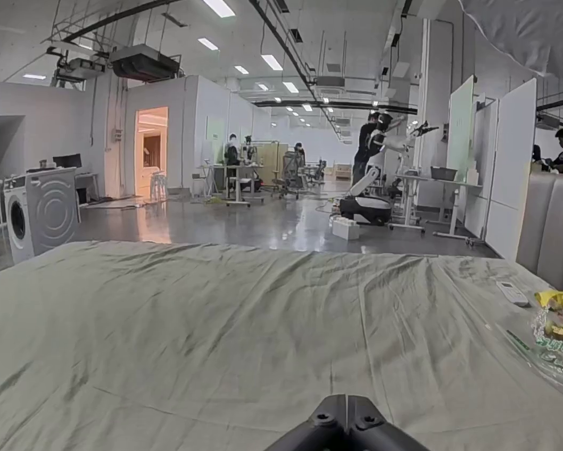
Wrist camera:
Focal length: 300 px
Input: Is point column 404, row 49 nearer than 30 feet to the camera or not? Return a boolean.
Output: True
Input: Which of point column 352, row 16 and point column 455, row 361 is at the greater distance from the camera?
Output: point column 352, row 16
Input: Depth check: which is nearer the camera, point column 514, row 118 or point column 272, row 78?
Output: point column 514, row 118
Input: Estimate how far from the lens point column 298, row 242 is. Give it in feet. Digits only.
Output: 10.5
